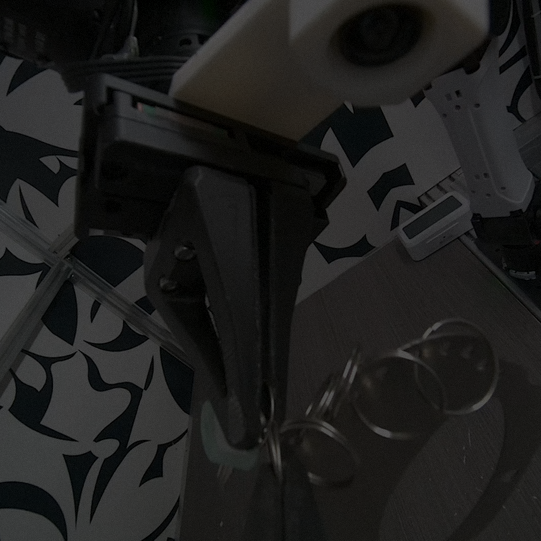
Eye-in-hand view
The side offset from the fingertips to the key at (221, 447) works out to 1.9cm to the left.
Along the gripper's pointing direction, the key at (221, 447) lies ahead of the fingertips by 2.1cm.
